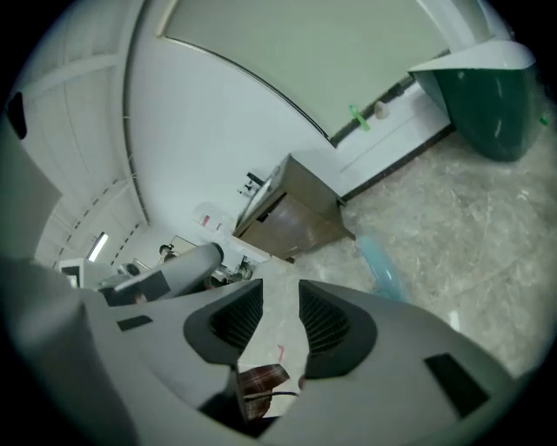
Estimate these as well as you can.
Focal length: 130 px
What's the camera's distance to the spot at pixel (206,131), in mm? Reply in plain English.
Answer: About 995 mm.
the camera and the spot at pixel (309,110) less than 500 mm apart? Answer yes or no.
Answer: no
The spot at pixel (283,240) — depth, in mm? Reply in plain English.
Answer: It's 1145 mm away.
